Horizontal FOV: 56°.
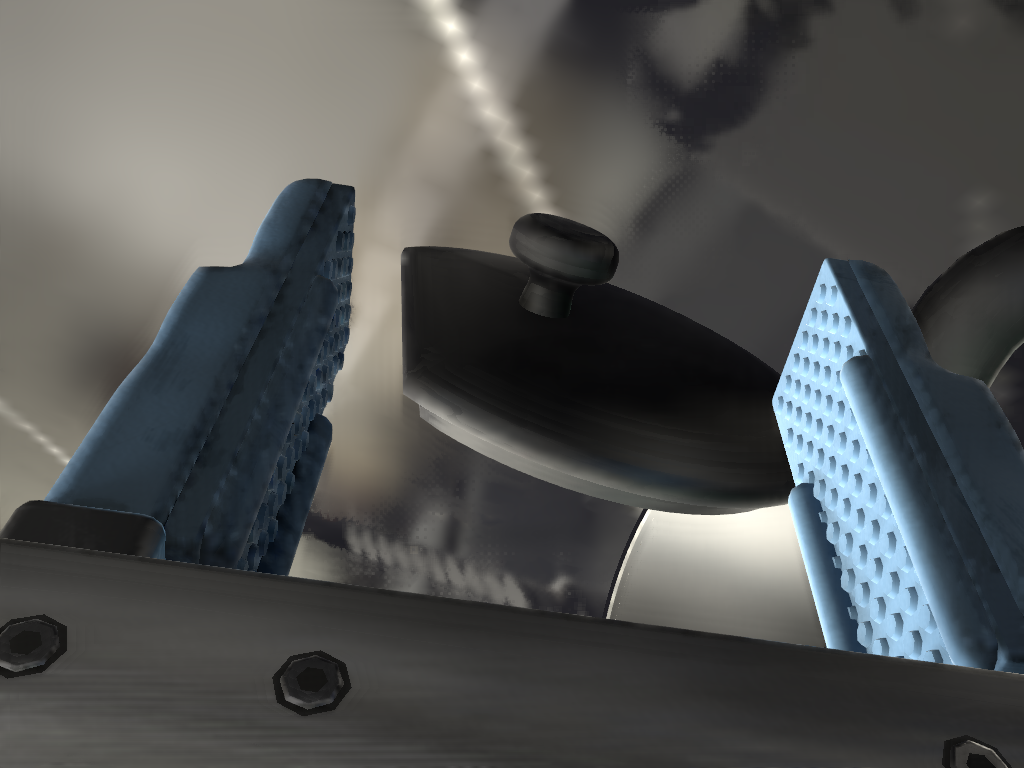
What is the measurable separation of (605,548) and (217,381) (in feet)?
1.49

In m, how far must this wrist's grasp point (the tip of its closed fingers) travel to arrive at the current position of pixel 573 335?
0.05

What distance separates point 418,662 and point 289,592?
1.0cm

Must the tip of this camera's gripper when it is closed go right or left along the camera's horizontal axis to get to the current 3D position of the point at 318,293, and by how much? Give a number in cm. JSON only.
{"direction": "left", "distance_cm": 3.4}

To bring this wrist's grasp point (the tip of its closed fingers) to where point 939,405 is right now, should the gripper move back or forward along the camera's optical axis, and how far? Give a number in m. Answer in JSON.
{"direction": "back", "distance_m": 0.038}

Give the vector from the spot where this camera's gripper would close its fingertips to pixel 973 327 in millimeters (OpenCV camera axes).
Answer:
(93, 1, 64)

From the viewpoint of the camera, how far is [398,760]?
0.06 meters

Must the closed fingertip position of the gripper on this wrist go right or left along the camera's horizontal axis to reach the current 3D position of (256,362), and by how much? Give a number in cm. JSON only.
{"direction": "left", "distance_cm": 3.8}

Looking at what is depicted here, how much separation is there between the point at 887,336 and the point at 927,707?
7.1 centimetres

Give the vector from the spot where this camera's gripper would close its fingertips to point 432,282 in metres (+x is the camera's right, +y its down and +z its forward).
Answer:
(-0.028, -0.010, 0.066)

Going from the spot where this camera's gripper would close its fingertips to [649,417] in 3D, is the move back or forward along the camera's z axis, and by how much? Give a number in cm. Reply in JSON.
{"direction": "forward", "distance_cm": 2.7}

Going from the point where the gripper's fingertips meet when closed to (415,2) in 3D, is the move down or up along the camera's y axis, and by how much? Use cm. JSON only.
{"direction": "up", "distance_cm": 10.3}

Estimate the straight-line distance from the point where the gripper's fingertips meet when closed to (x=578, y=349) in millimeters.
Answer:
44

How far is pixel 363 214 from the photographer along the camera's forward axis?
14.34 inches

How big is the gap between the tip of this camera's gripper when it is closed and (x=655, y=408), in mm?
40

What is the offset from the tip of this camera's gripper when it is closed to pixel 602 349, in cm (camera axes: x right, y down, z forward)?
(0.9, 0.6, 4.8)

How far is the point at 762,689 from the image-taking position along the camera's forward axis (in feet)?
0.21

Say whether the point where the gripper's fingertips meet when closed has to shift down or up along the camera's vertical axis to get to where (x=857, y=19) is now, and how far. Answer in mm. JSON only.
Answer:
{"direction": "up", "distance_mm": 93}

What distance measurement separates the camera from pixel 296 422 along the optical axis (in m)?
0.12

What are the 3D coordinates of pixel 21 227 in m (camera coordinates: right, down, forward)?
(-0.199, -0.063, 0.392)
